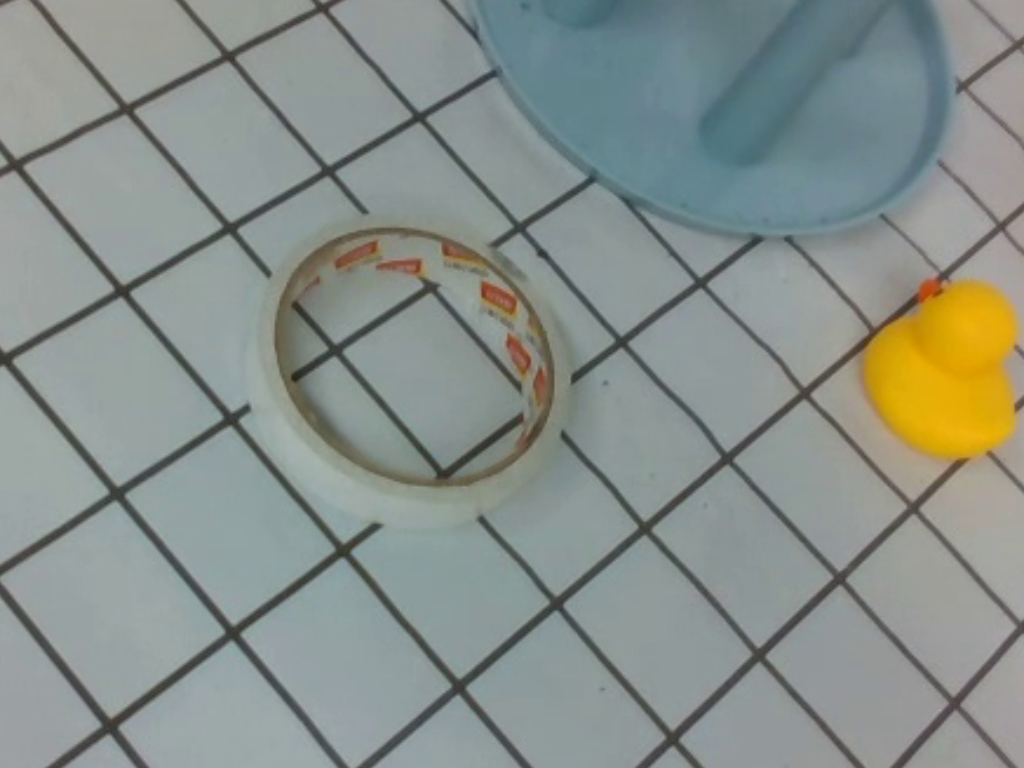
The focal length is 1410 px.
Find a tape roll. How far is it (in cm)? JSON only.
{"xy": [369, 245], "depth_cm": 42.0}
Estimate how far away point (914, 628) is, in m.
0.43
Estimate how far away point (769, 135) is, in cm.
46.6
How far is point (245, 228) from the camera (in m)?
0.42
